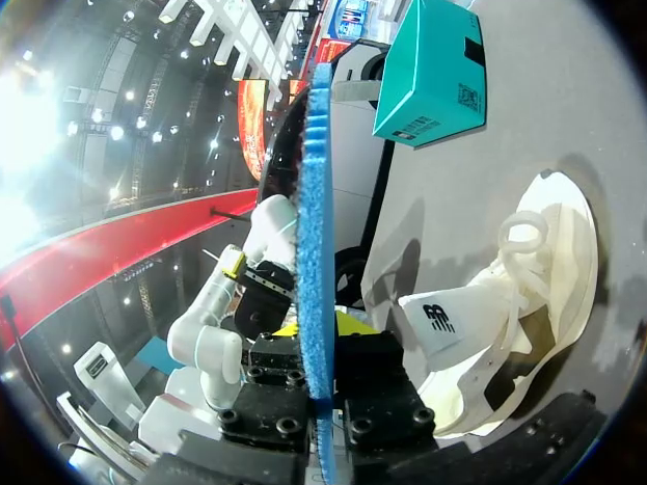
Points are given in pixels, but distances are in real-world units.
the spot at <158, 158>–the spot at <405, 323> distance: 538 cm
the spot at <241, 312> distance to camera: 27 cm
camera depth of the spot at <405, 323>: 46 cm
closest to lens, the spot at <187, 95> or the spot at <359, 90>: the spot at <359, 90>
